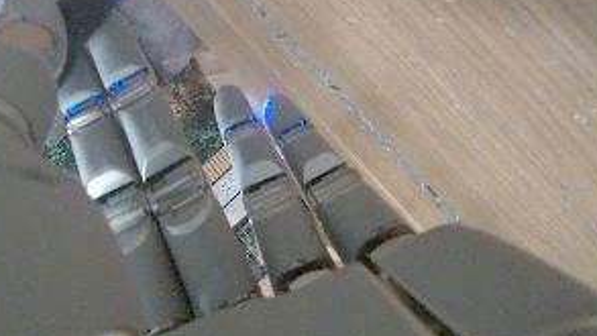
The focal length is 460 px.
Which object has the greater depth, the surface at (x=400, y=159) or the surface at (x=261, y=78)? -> The surface at (x=261, y=78), I'd say.
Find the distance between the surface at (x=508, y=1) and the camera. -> The depth is 19.0 cm.
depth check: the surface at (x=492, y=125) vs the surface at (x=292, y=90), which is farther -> Farther: the surface at (x=292, y=90)
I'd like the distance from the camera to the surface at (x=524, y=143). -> Roughly 25.1 cm.
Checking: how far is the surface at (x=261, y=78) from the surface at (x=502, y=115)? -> Best guess: 32.6 cm.
